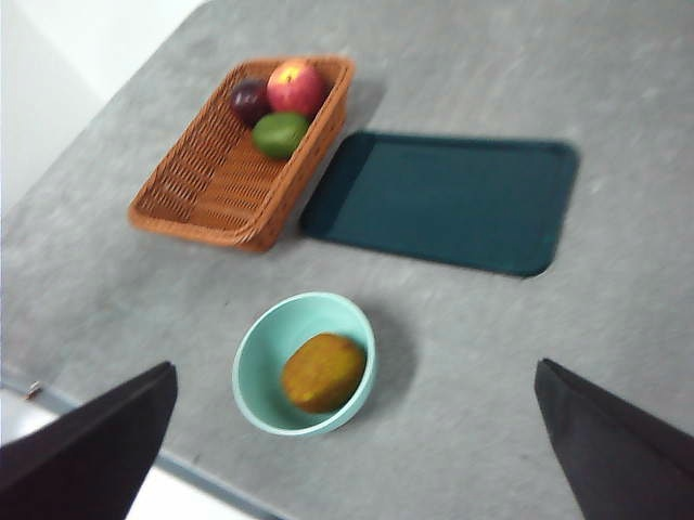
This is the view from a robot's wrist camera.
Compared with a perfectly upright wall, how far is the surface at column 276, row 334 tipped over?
21°.
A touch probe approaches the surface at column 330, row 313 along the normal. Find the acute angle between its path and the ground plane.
22°.
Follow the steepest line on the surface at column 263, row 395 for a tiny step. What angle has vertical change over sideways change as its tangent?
63°.
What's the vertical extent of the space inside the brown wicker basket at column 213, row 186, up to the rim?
5.4 cm.
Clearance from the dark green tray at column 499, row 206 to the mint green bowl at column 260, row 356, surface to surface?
8.9 cm.
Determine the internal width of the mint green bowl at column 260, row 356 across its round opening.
11.3 cm.
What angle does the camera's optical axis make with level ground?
51°.
